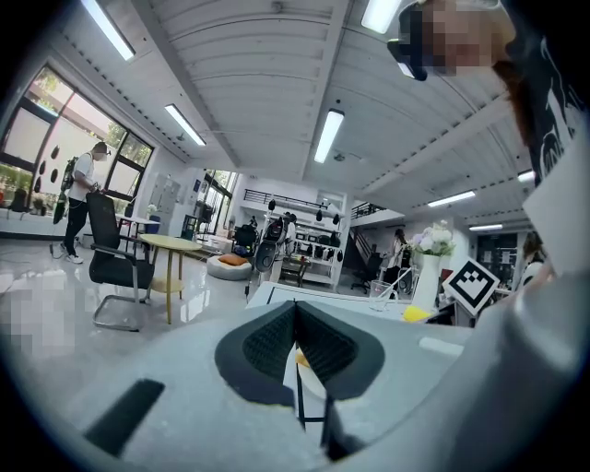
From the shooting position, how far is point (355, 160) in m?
2.720

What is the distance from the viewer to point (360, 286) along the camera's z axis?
11.630 ft

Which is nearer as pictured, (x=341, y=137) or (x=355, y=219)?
(x=341, y=137)

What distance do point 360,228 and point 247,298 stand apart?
17.516 ft

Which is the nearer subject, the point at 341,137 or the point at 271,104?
the point at 271,104

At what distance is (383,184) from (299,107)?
2.630 meters

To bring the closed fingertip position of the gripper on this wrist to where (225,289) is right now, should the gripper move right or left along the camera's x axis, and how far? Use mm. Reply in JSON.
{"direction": "left", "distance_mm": 1199}

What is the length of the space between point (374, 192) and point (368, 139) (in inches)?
83.70

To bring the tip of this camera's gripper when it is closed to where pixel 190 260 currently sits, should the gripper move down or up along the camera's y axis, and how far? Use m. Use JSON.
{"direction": "down", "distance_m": 0.620}

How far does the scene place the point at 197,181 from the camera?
401.3 centimetres

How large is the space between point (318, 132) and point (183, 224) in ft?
15.660

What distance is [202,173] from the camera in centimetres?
411.5

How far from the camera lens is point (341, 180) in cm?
374.1

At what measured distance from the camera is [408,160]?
2.052m

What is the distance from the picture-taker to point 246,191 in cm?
464.5

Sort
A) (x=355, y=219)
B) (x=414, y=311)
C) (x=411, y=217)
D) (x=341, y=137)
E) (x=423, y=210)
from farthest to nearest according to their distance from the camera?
(x=355, y=219) → (x=411, y=217) → (x=423, y=210) → (x=341, y=137) → (x=414, y=311)

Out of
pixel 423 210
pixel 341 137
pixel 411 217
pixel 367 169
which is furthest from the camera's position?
pixel 411 217

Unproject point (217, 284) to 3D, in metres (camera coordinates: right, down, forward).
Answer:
(-1.408, 0.931, 2.238)

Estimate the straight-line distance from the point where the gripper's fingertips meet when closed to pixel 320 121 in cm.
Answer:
260.1

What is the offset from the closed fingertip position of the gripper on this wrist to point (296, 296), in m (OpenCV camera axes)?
(-0.003, 0.160, 0.333)

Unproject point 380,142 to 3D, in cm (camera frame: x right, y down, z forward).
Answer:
(149.3, -159.2, 195.4)

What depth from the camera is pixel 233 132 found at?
225.6 cm

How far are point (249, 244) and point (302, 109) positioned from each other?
3.104m

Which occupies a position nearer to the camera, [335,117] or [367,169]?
[335,117]

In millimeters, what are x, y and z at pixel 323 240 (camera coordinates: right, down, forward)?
(690, 174, 3360)

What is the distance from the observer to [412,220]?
4499 millimetres

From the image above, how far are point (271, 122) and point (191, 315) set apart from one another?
314.4 cm
